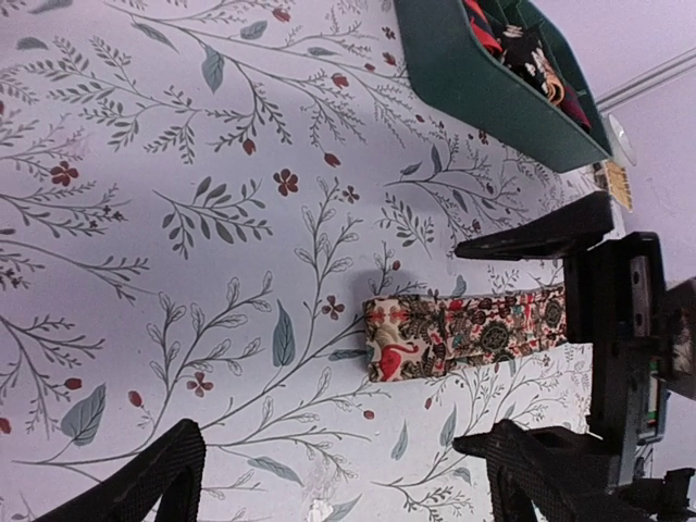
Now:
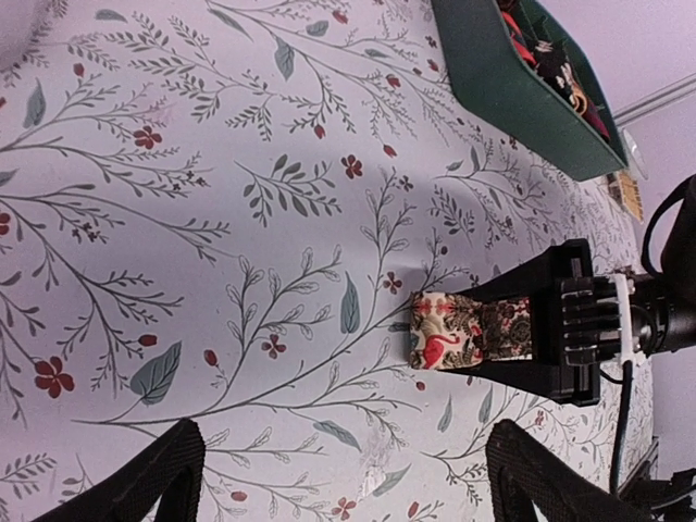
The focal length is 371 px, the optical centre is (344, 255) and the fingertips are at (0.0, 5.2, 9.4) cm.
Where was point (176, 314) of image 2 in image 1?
[98, 357]
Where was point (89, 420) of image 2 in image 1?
[28, 460]
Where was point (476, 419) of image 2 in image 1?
[437, 442]
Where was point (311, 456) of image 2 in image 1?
[248, 492]
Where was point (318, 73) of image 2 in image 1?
[250, 81]
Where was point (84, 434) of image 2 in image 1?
[24, 474]
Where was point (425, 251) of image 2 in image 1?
[373, 269]
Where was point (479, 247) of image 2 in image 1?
[439, 257]
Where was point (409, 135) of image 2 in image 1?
[356, 140]
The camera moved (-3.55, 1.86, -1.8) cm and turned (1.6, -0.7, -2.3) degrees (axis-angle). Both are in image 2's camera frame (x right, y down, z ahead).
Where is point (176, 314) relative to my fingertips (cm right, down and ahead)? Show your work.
Same point in image 1: (98, 357)
Lens distortion: too large to triangulate
Depth ≈ 16.0 cm
Right of the camera ≈ -7.9 cm
Down from the camera ≈ 2.8 cm
From the fingertips = (right, down, depth) - fingertips = (-7.9, 2.8, 16.0) - (0.0, 5.2, 9.4) = (-7.9, -2.4, 6.6) cm
Between the fingers? no
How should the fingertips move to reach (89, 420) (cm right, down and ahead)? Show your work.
Same point in image 1: (28, 460)
Lens distortion: too large to triangulate
Depth ≈ 12.6 cm
Right of the camera ≈ -11.3 cm
Down from the camera ≈ 7.3 cm
From the fingertips = (right, down, depth) - fingertips = (-11.3, 7.3, 12.6) - (0.0, 5.2, 9.4) = (-11.3, 2.1, 3.2) cm
Between the fingers? no
